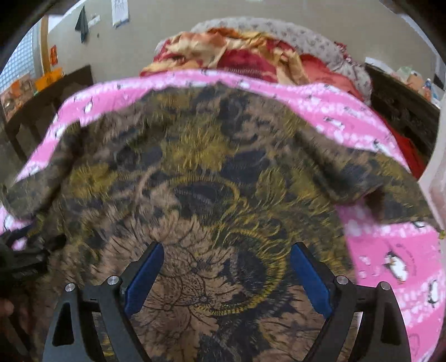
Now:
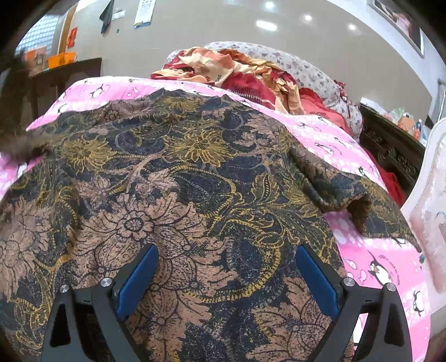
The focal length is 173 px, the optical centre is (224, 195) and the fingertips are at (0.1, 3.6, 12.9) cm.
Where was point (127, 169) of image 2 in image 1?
[130, 190]
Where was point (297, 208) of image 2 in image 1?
[305, 205]
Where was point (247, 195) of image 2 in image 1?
[251, 199]
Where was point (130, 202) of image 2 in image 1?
[136, 227]
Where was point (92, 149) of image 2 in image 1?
[96, 176]
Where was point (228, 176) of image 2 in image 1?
[230, 179]
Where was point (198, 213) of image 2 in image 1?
[202, 226]
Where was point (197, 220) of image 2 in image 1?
[201, 234]
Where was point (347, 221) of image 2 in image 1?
[363, 208]
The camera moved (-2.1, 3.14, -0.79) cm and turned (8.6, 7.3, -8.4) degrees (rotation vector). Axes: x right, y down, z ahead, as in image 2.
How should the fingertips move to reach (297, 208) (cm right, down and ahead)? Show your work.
Same point in image 1: (305, 205)
Lens distortion: small
With the camera's turn undone = (305, 205) rotated by (-8.6, -7.3, 8.4) degrees = (277, 240)
Parallax in y = 240 − 208 = 32 px
Pixels from centre = 240 − 195 = 45 px
Depth = (focal length × move down − pixels from centre × move ahead) ÷ parallax = (173 × 3.14 − 45 × (-0.79)) ÷ 32 = (543.22 − (-35.55)) ÷ 32 = 578.77 ÷ 32 = 18.1 cm
Right of the camera ≈ 8.1 cm
Down from the camera ≈ 1.5 cm
From the fingertips = (right, down, depth) − fingertips = (8.1, 1.5, 18.1) − (0.1, 3.6, 12.9) = (8.0, -2.1, 5.2) cm
Between the fingers? no
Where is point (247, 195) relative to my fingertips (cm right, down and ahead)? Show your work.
Same point in image 1: (251, 199)
Lens distortion: small
With the camera's turn undone = (251, 199) rotated by (-8.6, -7.3, 8.4) degrees = (226, 227)
Parallax in y = 227 − 195 = 32 px
Pixels from centre = 227 − 195 = 32 px
Depth = (focal length × move down − pixels from centre × move ahead) ÷ parallax = (173 × 3.14 − 32 × (-0.79)) ÷ 32 = (543.22 − (-25.28)) ÷ 32 = 568.5 ÷ 32 = 17.8 cm
Right of the camera = (x − centre x) × depth ÷ focal length = (247 − 224) × 17.8 ÷ 173 = 2.4 cm
Down from the camera = (y − centre y) × depth ÷ focal length = (195 − 195) × 17.8 ÷ 173 = 0.0 cm
From the fingertips = (right, down, depth) − fingertips = (2.4, 0.0, 17.8) − (0.1, 3.6, 12.9) = (2.3, -3.6, 4.9) cm
Between the fingers? no
